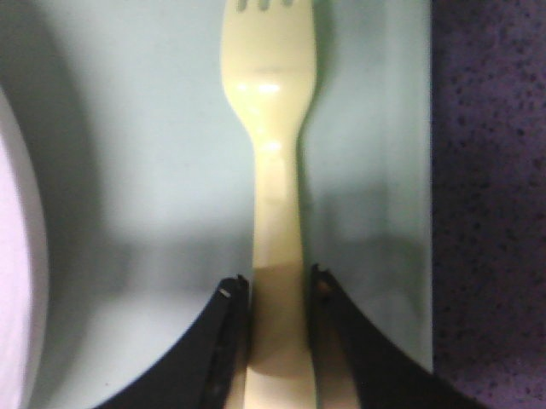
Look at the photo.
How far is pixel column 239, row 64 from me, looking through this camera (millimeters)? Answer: Roughly 112 mm.
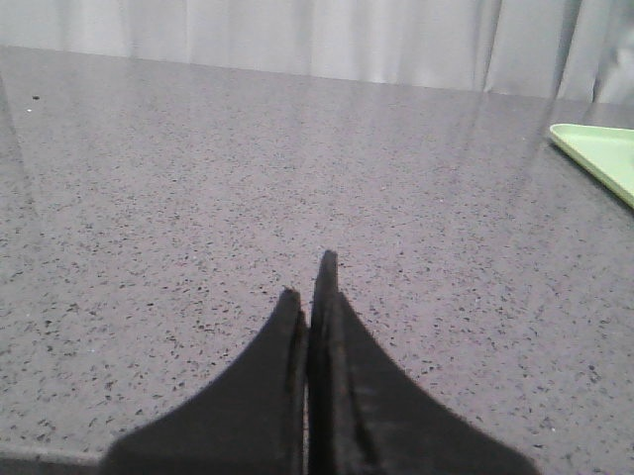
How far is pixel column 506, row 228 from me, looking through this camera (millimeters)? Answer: Roughly 335 mm.
